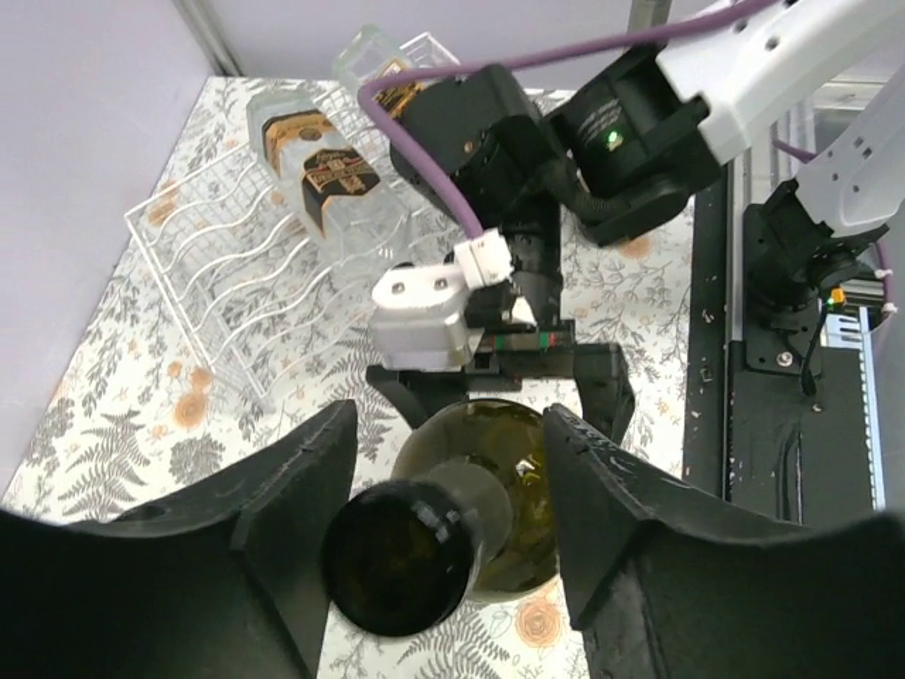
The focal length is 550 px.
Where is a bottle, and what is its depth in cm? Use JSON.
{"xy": [354, 215], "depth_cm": 43.7}
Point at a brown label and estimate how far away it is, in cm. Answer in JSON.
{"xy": [308, 126], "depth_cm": 48.8}
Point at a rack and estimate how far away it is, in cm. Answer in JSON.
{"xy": [256, 303], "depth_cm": 65.9}
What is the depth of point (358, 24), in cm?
74.8
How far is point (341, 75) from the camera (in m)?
0.526
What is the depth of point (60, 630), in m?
0.044
